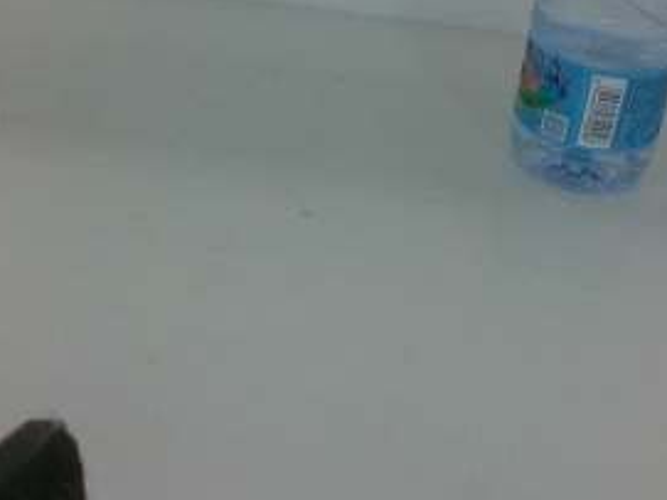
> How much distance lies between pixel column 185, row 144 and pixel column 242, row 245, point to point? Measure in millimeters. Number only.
79
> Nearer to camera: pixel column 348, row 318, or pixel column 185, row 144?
pixel column 348, row 318
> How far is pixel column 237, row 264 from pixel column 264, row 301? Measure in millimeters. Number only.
23
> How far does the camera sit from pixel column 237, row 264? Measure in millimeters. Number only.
414
